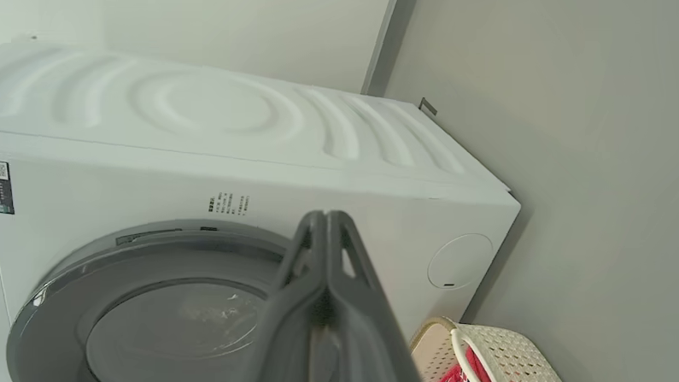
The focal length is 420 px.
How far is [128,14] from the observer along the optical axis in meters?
0.93

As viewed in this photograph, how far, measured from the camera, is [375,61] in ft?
3.63

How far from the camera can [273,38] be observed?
1034 mm

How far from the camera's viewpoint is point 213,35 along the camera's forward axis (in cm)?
99.8

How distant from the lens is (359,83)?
1136mm

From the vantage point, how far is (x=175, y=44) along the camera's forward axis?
98.7cm

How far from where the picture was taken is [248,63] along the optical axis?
3.424ft

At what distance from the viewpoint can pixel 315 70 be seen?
3.590 feet

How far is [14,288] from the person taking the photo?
414mm

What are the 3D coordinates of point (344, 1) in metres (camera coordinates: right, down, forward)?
(0.009, -0.454, 1.034)
